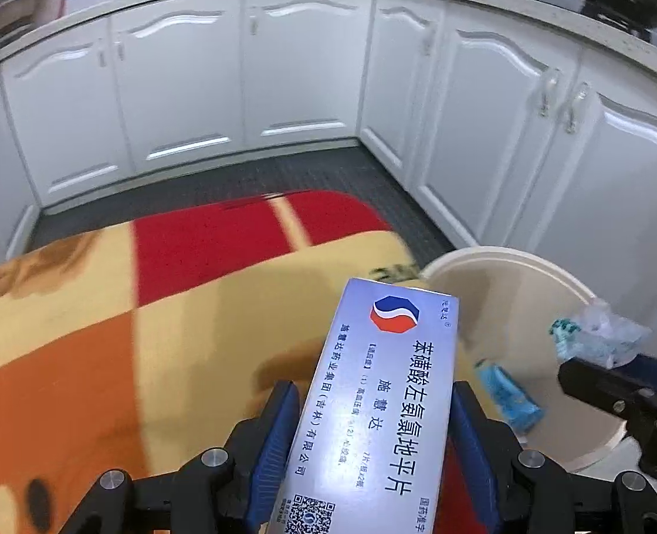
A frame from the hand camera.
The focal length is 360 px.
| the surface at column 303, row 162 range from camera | 1395 millimeters |
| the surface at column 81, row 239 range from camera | 282 millimeters |
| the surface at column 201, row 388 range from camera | 191 millimeters |
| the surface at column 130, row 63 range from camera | 946 millimeters |
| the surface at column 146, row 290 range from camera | 241 millimeters |
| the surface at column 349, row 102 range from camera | 1356 millimeters |
